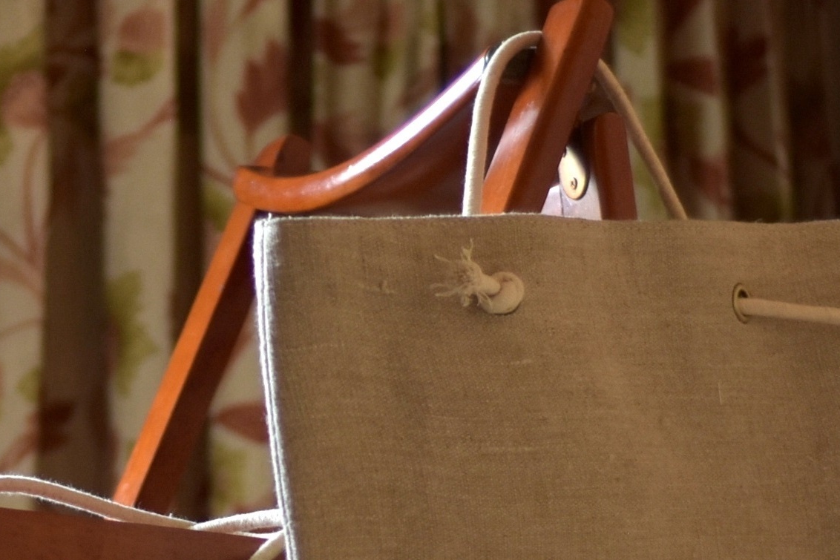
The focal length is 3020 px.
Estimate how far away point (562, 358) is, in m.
1.650
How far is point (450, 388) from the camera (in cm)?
162.7
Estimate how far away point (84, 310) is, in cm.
284.2
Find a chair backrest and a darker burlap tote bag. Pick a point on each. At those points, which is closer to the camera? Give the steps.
Chair backrest: at (386, 188), depth ≈ 200.9 cm
Darker burlap tote bag: at (618, 538), depth ≈ 163.3 cm
Comparison: 163.3 < 200.9
Closer: darker burlap tote bag
